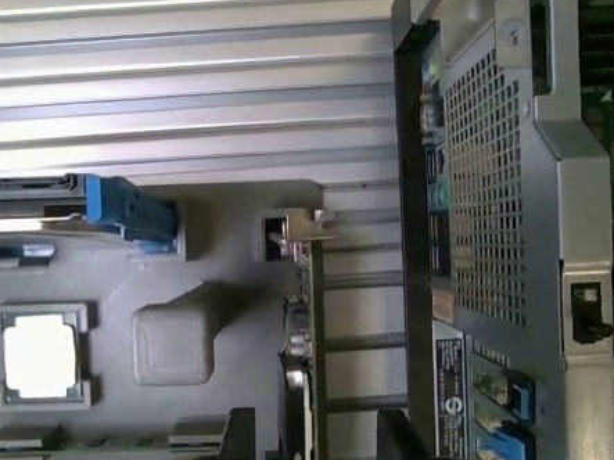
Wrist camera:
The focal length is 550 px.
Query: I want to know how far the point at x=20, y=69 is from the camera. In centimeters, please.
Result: ~34.2cm.
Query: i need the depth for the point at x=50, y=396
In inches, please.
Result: ~12.5in.
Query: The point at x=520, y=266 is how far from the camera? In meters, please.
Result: ~0.209m.
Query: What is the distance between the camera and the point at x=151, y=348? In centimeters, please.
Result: ~19.6cm.
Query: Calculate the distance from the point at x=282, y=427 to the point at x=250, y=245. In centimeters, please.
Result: ~11.4cm.
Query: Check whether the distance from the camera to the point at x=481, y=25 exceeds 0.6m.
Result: No.
